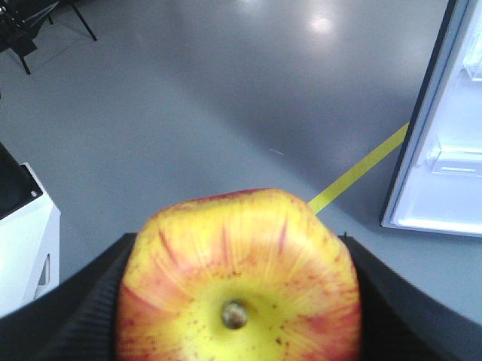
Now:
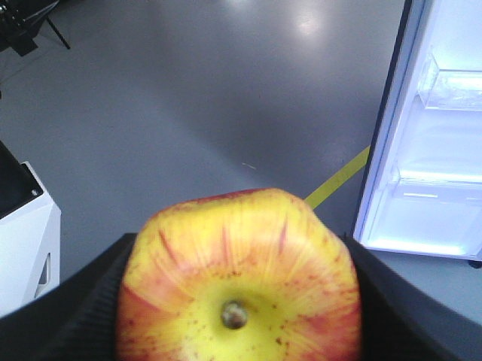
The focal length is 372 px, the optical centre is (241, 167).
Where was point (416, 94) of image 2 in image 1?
[462, 68]
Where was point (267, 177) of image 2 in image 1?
[295, 165]
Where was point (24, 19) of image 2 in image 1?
moved
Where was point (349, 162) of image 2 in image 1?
[374, 149]
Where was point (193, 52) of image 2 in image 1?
[213, 48]
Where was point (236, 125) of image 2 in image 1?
[261, 116]
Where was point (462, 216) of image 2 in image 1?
out of view
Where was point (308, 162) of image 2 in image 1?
[334, 149]
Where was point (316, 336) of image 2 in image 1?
moved
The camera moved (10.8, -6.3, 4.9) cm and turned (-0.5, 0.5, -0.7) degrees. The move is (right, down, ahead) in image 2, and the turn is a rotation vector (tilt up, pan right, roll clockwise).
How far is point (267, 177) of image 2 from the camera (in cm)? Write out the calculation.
Match in image 1: (295, 165)
Lens distortion: small
With the camera's turn undone = (295, 165) rotated by (0.5, -0.5, 0.7) degrees = (292, 162)
Disparity in x = 292 - 267 = 25 px
Pixels from centre = 292 - 241 = 51 px
Depth = (focal length × move right - pixels from centre × move ahead) / disparity = (372 × 10.8 - 51 × 4.9) / 25 = (4017.6 - 249.9) / 25 = 3767.7 / 25 = 150.7 cm
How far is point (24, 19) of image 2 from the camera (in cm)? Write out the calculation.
Match in image 1: it moved, so can't triangulate
Estimated depth ≈ 40.0 cm
